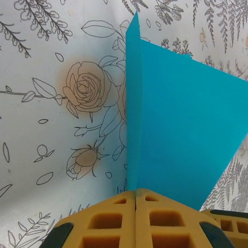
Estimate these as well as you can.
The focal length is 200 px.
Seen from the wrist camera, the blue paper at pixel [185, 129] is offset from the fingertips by 2.7cm right.
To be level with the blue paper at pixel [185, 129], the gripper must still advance 3.0cm.
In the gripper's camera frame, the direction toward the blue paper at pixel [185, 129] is up.
